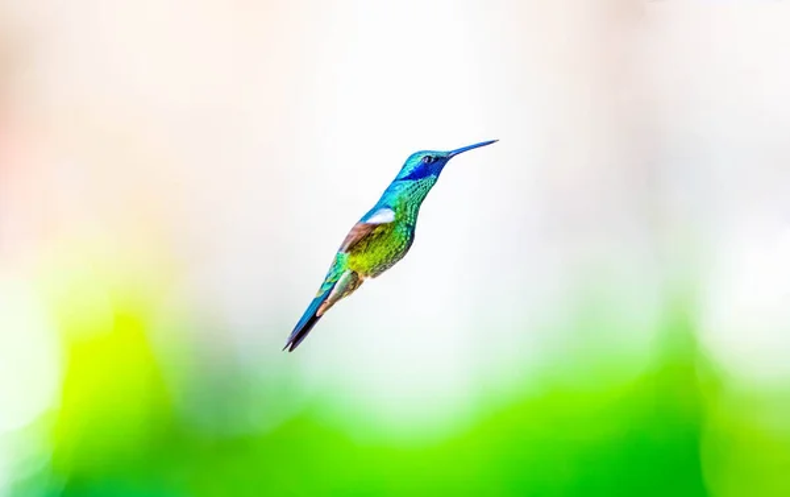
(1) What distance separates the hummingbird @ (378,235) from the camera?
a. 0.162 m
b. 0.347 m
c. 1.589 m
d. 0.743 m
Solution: b. 0.347 m
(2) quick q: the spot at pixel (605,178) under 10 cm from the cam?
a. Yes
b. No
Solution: b. No
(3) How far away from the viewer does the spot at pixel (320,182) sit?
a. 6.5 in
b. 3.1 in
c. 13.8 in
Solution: c. 13.8 in
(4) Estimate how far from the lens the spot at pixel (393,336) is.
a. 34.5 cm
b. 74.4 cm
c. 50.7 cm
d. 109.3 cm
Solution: a. 34.5 cm
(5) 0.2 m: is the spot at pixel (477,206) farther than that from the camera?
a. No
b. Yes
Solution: b. Yes
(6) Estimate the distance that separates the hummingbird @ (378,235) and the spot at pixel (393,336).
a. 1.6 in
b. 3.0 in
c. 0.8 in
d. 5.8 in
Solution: a. 1.6 in
